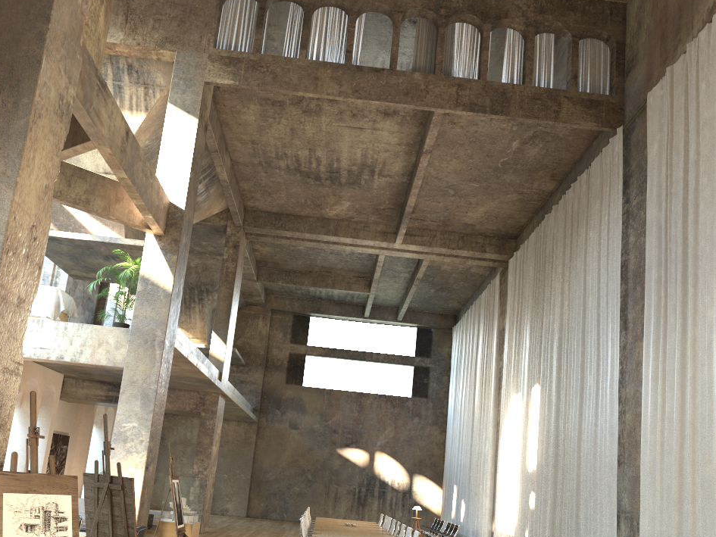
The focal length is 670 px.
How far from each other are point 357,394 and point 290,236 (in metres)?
10.1

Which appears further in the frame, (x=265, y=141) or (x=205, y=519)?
(x=205, y=519)

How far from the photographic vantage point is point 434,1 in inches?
544

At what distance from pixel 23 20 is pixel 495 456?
1705cm

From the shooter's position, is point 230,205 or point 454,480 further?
point 454,480

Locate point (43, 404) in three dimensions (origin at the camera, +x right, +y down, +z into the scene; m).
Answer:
(-8.25, 3.54, 17.15)

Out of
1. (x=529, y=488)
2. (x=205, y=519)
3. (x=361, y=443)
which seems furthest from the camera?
(x=361, y=443)

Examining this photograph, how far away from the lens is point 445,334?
2897 cm

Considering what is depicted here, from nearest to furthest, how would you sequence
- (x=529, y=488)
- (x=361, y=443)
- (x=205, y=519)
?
(x=529, y=488) → (x=205, y=519) → (x=361, y=443)

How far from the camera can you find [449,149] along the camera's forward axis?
51.4 feet

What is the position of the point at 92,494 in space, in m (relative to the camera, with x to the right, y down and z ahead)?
(-2.60, 2.20, 6.30)

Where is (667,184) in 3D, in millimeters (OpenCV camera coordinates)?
(4779, -1280, 10554)

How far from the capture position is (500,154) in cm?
1562

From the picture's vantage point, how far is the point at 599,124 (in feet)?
43.2

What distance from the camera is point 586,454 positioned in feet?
39.5

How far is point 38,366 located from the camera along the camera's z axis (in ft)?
53.0

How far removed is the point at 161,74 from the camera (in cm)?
1363

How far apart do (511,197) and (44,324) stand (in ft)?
37.9

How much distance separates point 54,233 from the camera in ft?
46.4

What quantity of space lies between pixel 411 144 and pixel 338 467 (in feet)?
52.3

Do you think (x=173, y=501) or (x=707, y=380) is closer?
(x=707, y=380)

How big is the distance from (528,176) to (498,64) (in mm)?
4712

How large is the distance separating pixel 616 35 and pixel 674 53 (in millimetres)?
2538
